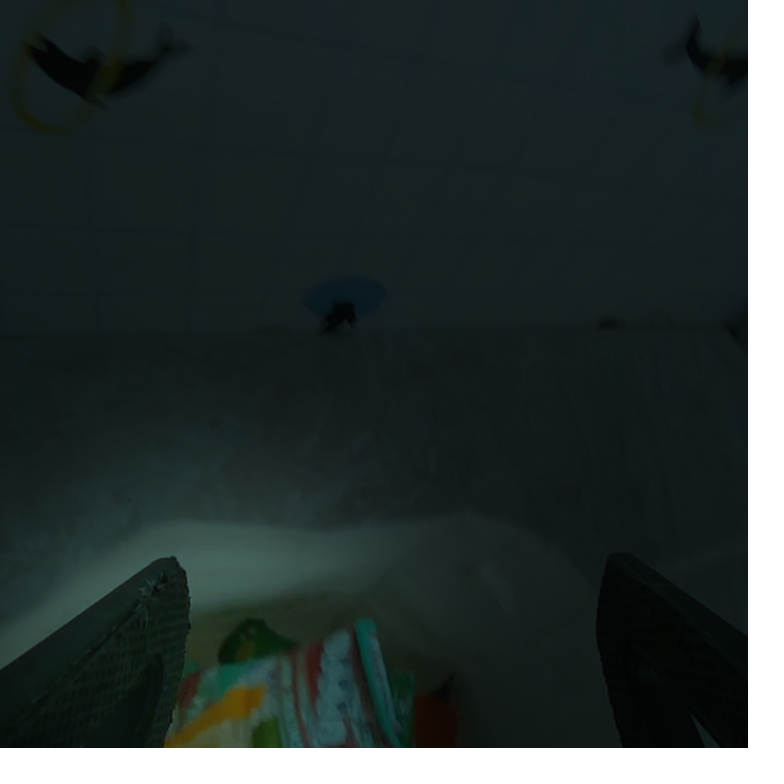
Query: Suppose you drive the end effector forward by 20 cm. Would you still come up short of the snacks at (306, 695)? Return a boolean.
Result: False
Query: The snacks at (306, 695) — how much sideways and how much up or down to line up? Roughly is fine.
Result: 3 cm left, then 15 cm down.
